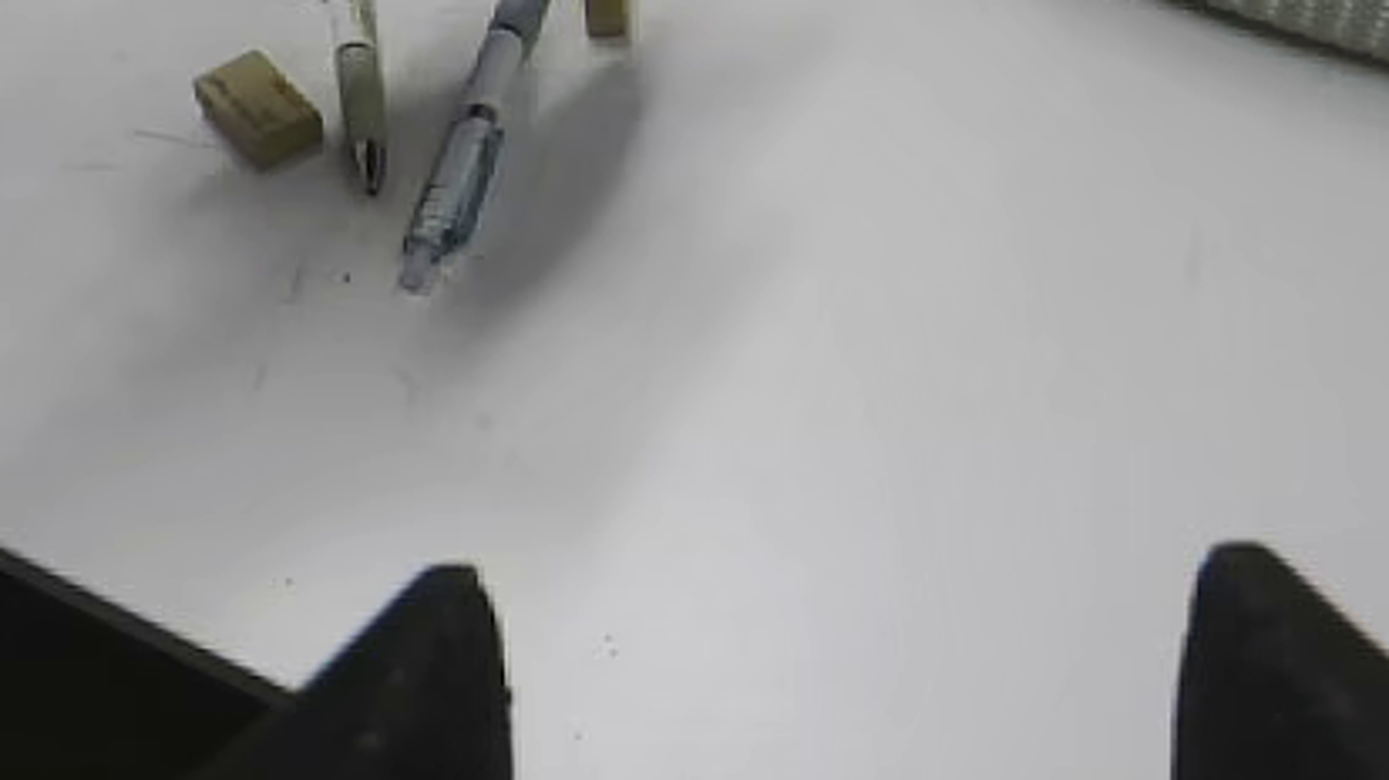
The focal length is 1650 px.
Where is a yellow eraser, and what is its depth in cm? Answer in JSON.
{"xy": [260, 112], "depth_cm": 45.0}
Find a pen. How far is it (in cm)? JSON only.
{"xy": [462, 179], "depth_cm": 44.3}
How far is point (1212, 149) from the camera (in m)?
0.469
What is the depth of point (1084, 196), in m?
0.455
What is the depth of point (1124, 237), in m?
0.447
